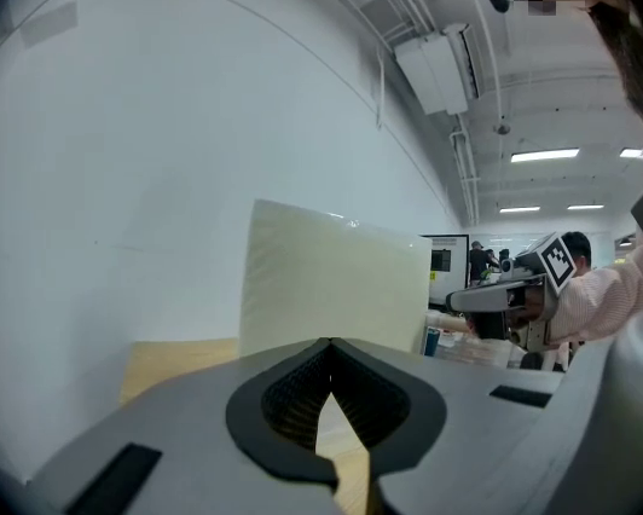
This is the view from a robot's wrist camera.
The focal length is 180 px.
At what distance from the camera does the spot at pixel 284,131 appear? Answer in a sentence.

The camera is separated from the spot at pixel 284,131 by 0.621 m.

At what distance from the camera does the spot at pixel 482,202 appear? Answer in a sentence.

The camera is separated from the spot at pixel 482,202 by 4.145 m.

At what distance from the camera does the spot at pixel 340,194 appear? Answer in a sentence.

The camera is separated from the spot at pixel 340,194 by 0.859 m.

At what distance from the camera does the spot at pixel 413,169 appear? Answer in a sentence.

The camera is separated from the spot at pixel 413,169 by 1.627 m.

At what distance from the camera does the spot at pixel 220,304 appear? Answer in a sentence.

The camera is separated from the spot at pixel 220,304 by 0.516 m.

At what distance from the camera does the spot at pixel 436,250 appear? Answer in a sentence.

The camera is separated from the spot at pixel 436,250 by 0.993 m.

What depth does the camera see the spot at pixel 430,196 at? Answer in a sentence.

The distance between the camera and the spot at pixel 430,196 comes out to 2.085 m.

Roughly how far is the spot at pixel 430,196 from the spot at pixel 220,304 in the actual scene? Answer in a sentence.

Measured point to point, the spot at pixel 430,196 and the spot at pixel 220,304 are 2.530 m apart.

